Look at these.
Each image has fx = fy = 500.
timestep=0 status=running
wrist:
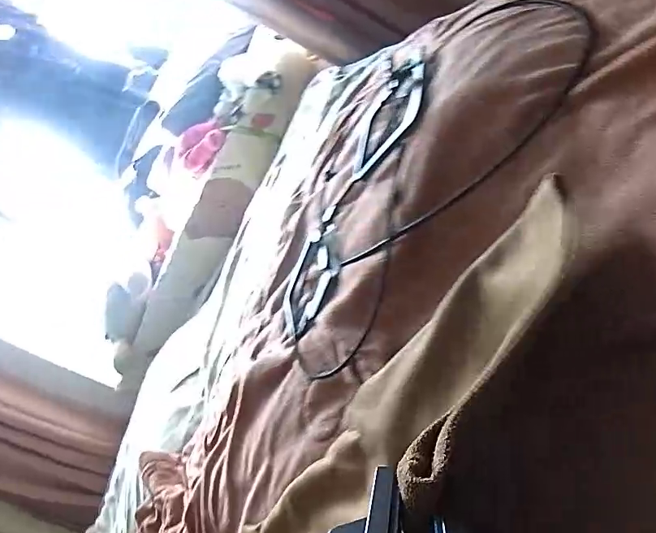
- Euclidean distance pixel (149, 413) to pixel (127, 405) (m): 0.64
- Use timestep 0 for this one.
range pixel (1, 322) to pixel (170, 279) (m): 0.70
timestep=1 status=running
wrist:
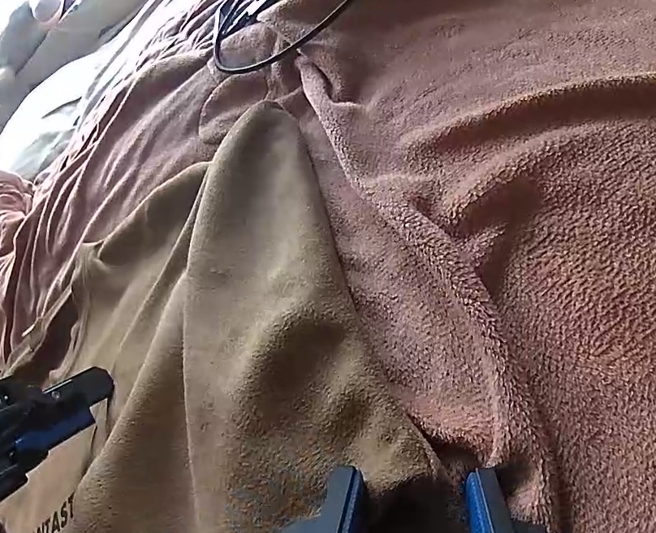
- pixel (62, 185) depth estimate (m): 0.48
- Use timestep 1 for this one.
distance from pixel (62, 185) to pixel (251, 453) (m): 0.44
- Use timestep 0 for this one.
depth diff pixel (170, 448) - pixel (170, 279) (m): -0.84
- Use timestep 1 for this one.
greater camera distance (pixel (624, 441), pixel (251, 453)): pixel (251, 453)
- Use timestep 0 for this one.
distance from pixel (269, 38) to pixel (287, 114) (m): 0.30
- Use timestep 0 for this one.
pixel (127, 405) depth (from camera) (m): 1.74
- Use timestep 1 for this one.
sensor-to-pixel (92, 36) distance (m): 1.32
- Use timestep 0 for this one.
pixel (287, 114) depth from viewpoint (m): 1.62
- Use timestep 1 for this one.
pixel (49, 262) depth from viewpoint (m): 0.45
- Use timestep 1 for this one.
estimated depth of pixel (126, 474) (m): 0.21
